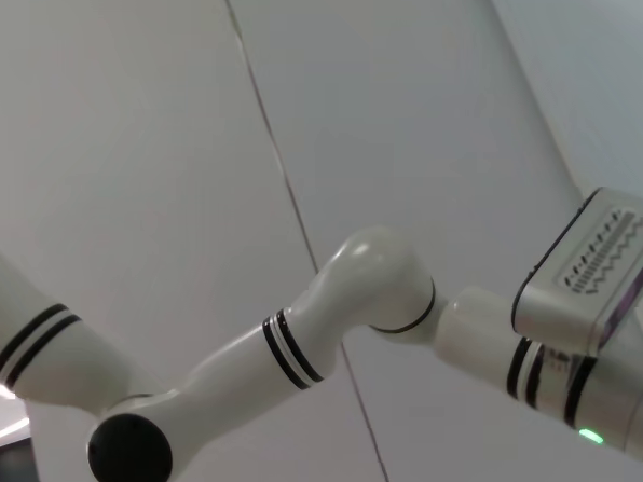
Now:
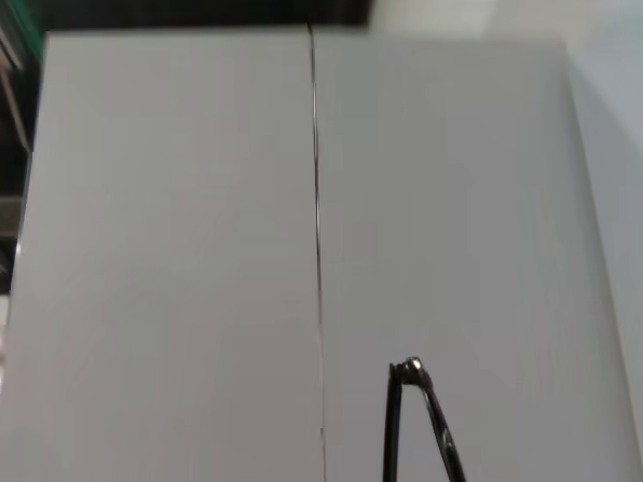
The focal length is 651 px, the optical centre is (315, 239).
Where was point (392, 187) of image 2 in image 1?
[312, 34]
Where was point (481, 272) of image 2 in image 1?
[413, 87]
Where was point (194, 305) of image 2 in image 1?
[167, 186]
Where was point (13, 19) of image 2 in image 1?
out of view
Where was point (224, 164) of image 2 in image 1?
[151, 53]
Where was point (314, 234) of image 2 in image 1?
[256, 94]
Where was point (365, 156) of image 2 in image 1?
[279, 13]
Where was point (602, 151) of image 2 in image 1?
out of view
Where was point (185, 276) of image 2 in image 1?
[149, 163]
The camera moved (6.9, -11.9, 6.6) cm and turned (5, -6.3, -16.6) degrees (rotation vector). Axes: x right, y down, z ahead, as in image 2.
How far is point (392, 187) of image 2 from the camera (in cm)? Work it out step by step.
Match in image 1: (312, 34)
Lens distortion: small
Corrected for the turn = (312, 34) rotated by (-5, 6.3, 16.6) degrees = (432, 110)
Parallax in y = 110 − 187 = -77 px
Pixels from centre = 110 − 239 = -129 px
Depth = (focal length × move down − pixels from centre × move ahead) ÷ parallax = (651 × (-11.9) − (-129) × 6.6) ÷ (-77) = (-7746.9 − (-851.4)) ÷ (-77) = -6895.5 ÷ (-77) = 89.6 cm
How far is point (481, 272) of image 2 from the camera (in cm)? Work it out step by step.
Match in image 1: (413, 87)
Lens distortion: small
Corrected for the turn = (413, 87) rotated by (-5, 6.3, 16.6) degrees = (517, 187)
Parallax in y = 187 − 272 = -85 px
Pixels from centre = 187 − 239 = -52 px
Depth = (focal length × move down − pixels from centre × move ahead) ÷ parallax = (651 × (-11.9) − (-52) × 6.6) ÷ (-85) = (-7746.9 − (-343.2)) ÷ (-85) = -7403.7 ÷ (-85) = 87.1 cm
